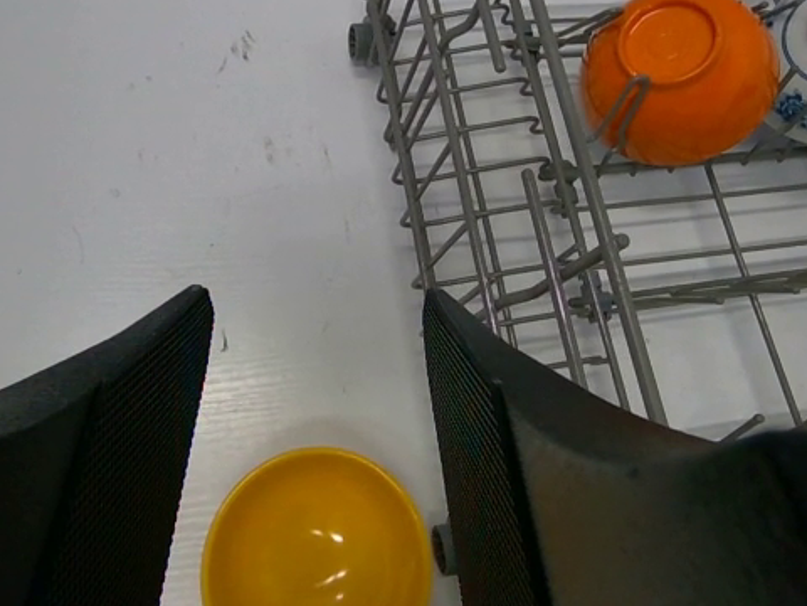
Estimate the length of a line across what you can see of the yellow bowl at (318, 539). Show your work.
Physical span ~ 11.1 cm
Edges: (205, 535), (427, 535)
Span in pixels = 427 - 205 = 222 px
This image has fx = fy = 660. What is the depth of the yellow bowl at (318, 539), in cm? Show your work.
Depth = focal length * physical span / span in pixels = 660 * 11.1 / 222 = 33.0 cm
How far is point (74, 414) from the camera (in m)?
0.079
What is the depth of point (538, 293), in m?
0.252
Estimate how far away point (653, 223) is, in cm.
45.6
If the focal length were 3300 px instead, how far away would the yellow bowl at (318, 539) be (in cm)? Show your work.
Depth = focal length * physical span / span in pixels = 3300 * 11.1 / 222 = 165.0 cm
